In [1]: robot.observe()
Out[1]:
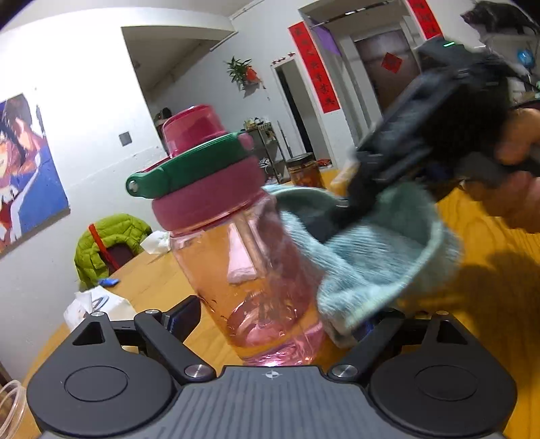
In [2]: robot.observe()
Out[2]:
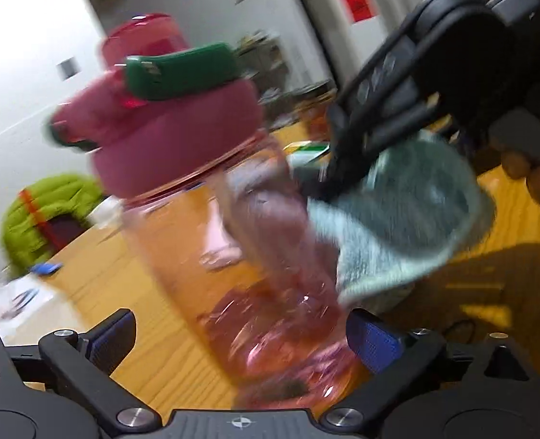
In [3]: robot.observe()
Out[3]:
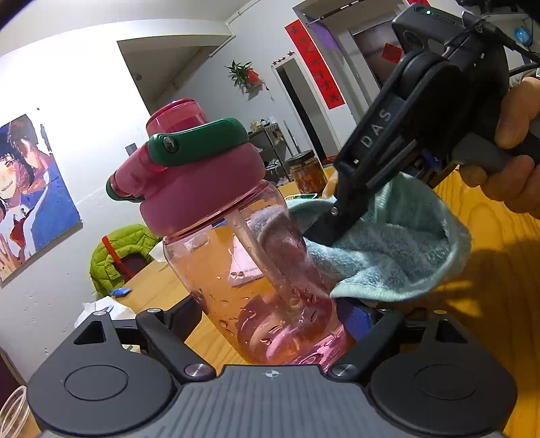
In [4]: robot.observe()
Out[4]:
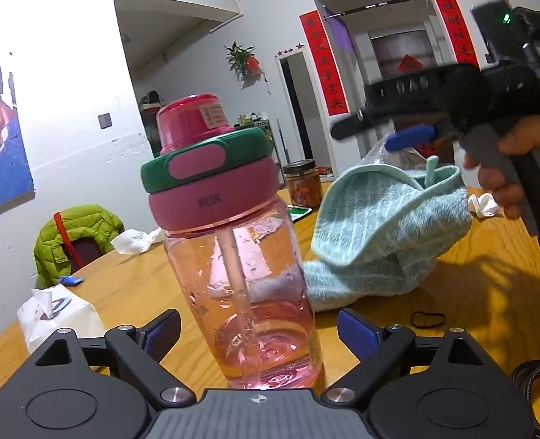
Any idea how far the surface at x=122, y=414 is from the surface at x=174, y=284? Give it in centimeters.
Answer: Estimated: 37 cm.
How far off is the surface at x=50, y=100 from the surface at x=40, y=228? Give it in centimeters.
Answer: Best guess: 78 cm.
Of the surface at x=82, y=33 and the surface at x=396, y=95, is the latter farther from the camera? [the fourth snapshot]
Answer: No.
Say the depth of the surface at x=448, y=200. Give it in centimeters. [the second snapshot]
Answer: 14 cm.
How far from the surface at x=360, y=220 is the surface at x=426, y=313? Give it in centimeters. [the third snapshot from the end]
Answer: That's roughly 8 cm.
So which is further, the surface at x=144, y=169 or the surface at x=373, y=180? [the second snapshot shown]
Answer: The surface at x=373, y=180 is more distant.
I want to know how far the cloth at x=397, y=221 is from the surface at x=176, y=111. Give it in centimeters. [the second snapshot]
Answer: Approximately 10 cm.
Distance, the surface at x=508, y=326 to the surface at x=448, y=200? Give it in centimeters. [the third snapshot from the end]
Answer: Roughly 8 cm.
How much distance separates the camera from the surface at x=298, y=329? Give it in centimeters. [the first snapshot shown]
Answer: Depth: 13 cm.
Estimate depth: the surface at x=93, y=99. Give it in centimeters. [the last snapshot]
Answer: 144 cm.
